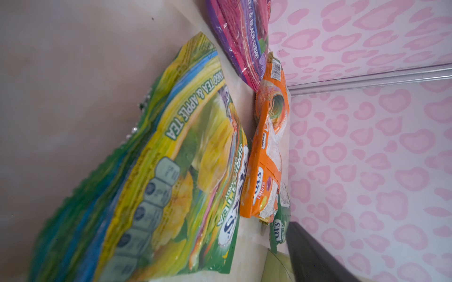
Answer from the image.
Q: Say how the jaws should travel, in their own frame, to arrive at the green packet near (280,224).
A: right: 109 mm, down: 171 mm and forward: 130 mm
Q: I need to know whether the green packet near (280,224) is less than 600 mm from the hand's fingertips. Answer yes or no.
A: yes
